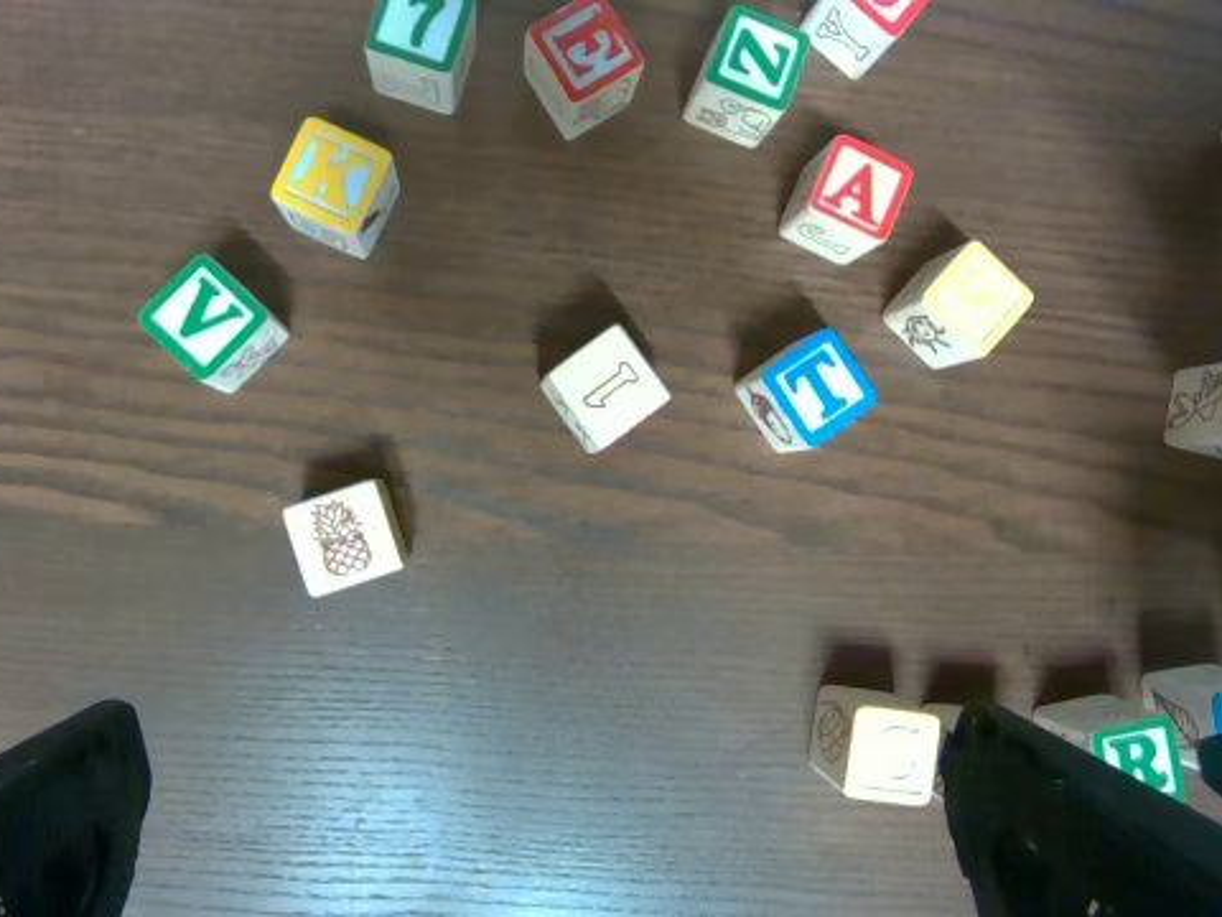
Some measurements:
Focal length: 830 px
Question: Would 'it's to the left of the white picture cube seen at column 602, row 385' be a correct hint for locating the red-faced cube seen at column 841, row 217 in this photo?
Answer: No

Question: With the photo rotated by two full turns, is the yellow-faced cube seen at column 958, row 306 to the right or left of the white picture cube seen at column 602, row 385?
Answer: Right

